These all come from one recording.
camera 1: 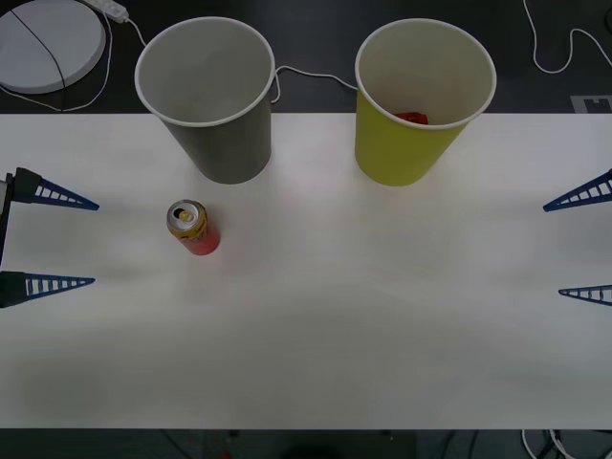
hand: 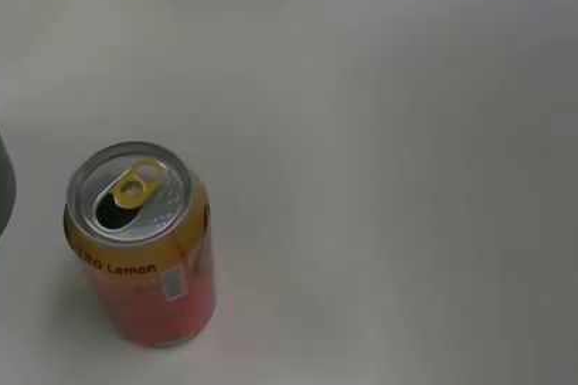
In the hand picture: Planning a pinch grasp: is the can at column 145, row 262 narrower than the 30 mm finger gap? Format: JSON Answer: {"value": false}
